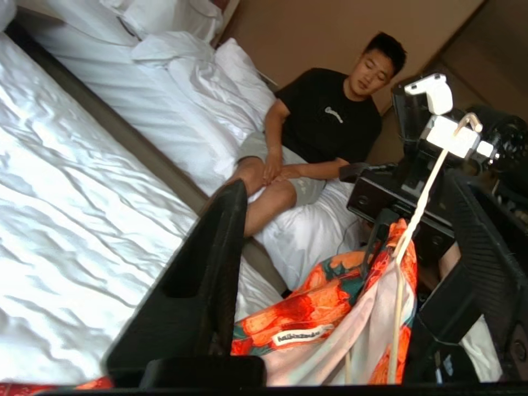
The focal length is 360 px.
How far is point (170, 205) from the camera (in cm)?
83.8
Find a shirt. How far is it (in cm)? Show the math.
Pixel: (331, 127)
Edges: (289, 115), (379, 115)
Size in the image = 379 - 289 = 90 px
Real size: about 46.2 cm
Distance = focal length * real size / size in the image = 360 * 46.2 / 90 = 184.8 cm
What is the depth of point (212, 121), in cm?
158.2
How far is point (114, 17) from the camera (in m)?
1.733
